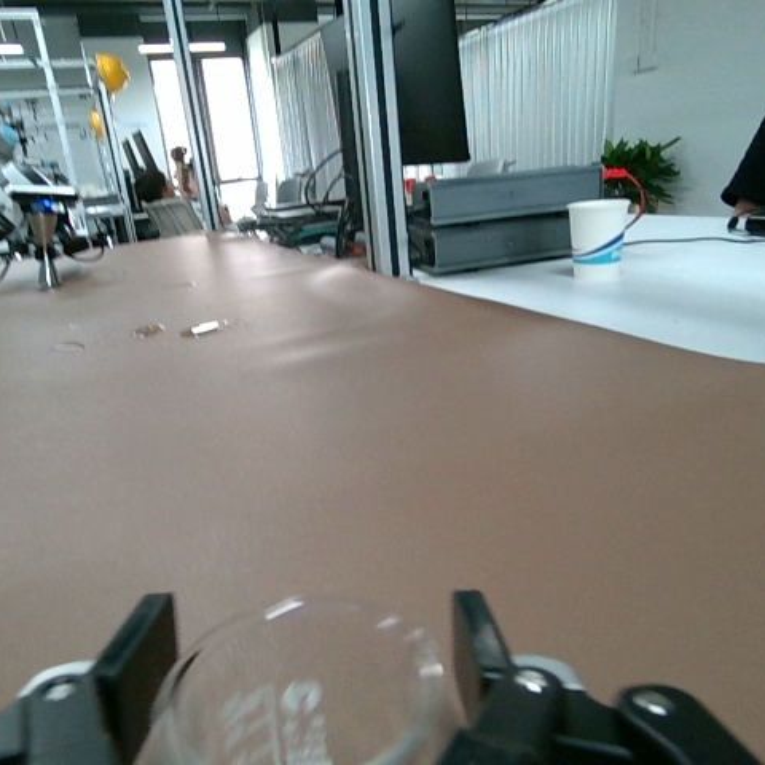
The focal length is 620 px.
- What would the cup at (595, 219) measure tip to tip?
- 4 inches
- width check, the cup at (595, 219) vs 1 inch: is it wider
Reply YES or NO.
- YES
